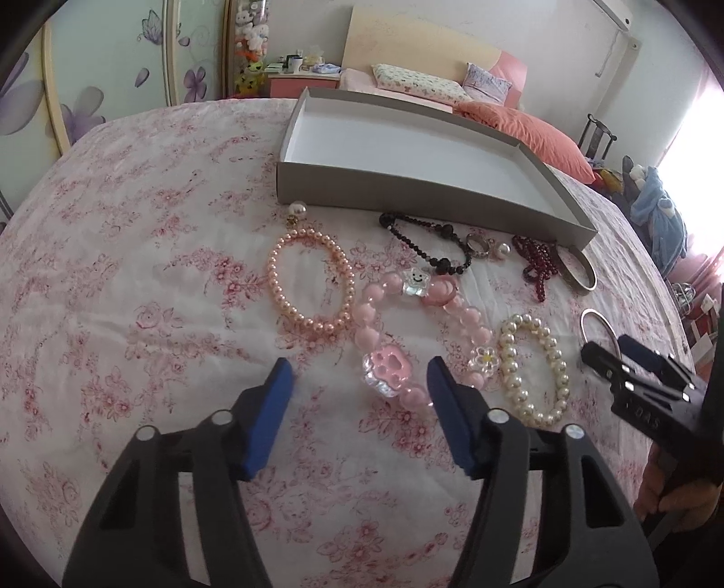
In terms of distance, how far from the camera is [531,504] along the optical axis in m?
0.10

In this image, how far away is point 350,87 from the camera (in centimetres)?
127.2

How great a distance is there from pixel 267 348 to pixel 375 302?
0.06 metres

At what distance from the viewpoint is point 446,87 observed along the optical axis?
4.570 feet

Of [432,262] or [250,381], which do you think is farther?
[432,262]

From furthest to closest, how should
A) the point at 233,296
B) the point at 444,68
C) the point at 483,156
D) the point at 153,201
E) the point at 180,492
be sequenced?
the point at 444,68 > the point at 483,156 > the point at 153,201 > the point at 233,296 > the point at 180,492

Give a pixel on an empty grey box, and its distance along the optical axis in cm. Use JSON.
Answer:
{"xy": [407, 190], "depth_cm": 18.0}

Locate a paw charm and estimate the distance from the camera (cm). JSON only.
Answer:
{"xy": [389, 367], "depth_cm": 13.2}

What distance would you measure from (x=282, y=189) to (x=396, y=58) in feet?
6.83

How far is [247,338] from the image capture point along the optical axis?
5.01 inches

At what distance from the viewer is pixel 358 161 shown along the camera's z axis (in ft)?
0.75

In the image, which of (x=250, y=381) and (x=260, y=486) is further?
(x=250, y=381)

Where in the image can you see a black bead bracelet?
(430, 244)

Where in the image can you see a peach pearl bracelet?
(312,283)

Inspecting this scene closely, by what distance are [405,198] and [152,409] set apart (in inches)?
7.84

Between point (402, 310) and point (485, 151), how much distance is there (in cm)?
31.2

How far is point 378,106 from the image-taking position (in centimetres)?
29.3

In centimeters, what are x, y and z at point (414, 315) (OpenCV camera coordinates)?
(3.0, 1.1, 15.4)

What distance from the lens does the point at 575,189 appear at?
1.238ft

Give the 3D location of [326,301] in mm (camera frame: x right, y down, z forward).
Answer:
(-18, 3, 147)

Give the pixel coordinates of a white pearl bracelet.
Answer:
(534, 371)

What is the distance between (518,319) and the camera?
0.526 ft
